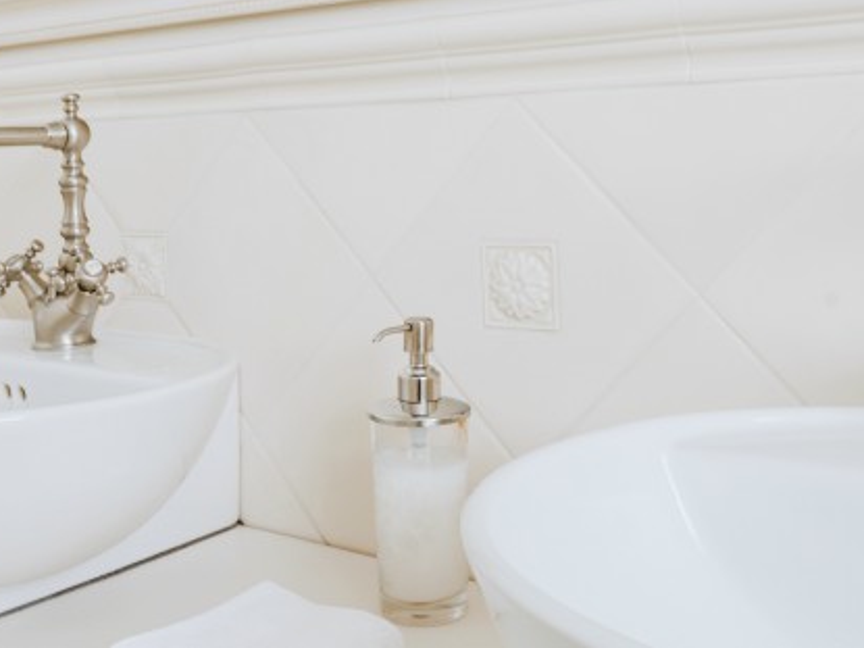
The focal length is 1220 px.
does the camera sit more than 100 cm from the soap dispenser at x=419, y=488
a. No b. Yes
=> a. No
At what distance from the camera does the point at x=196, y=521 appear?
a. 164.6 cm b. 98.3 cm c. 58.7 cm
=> b. 98.3 cm
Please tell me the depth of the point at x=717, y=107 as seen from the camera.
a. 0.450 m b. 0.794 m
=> b. 0.794 m
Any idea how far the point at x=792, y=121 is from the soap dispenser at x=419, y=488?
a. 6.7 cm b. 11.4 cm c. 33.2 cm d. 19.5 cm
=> c. 33.2 cm
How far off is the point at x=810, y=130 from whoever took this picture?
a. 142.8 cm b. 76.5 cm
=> b. 76.5 cm
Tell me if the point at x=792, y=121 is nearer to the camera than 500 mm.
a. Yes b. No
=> b. No
